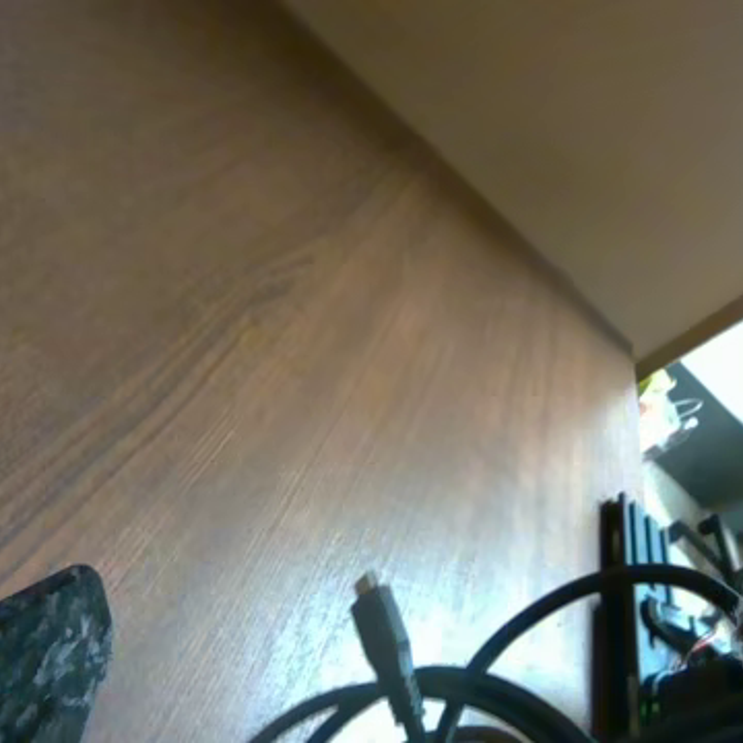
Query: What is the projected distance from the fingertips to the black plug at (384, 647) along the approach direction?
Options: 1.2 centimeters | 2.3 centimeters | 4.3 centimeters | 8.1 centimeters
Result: 8.1 centimeters
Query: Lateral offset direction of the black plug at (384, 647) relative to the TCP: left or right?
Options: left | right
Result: left
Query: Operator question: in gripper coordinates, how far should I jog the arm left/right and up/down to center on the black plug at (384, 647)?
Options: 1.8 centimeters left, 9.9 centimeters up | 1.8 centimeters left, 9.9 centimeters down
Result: 1.8 centimeters left, 9.9 centimeters down
